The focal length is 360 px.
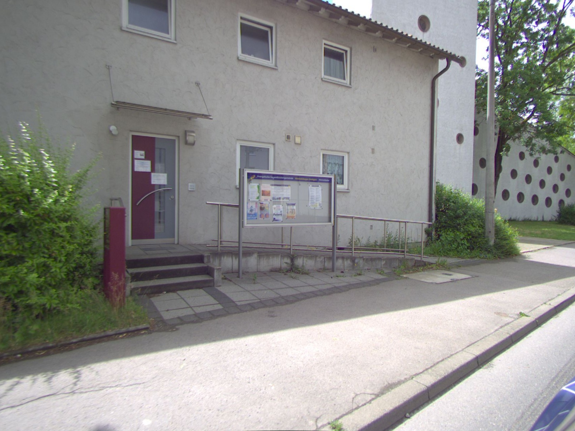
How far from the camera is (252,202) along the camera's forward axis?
21.1ft

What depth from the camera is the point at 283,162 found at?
28.1 feet

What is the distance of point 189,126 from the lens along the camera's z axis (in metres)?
7.34

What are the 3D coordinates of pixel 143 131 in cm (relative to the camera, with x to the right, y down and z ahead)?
(-278, -156, 687)

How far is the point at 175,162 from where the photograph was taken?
7.33 m

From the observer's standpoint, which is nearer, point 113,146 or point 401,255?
point 113,146

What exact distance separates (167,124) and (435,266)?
21.9ft

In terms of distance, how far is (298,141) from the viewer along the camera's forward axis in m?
8.79

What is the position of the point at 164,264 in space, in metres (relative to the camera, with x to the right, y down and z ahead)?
(-1.99, 0.77, 5.78)

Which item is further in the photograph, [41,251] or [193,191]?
[193,191]

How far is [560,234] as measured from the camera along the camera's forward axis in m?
19.0

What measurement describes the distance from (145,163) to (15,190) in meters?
3.59

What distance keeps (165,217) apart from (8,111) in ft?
9.96

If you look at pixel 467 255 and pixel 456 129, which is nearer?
pixel 467 255

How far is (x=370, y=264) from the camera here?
7.92 metres

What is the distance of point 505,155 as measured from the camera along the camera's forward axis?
31.8m

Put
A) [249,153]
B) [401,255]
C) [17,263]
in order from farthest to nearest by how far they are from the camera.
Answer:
[401,255], [249,153], [17,263]

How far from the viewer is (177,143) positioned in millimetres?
7371

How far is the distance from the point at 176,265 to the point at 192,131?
296cm

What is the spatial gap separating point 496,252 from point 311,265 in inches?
258

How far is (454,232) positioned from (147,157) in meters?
8.72

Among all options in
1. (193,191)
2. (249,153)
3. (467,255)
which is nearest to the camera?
(193,191)

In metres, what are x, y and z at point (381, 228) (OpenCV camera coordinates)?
(2.76, 0.36, 10.45)
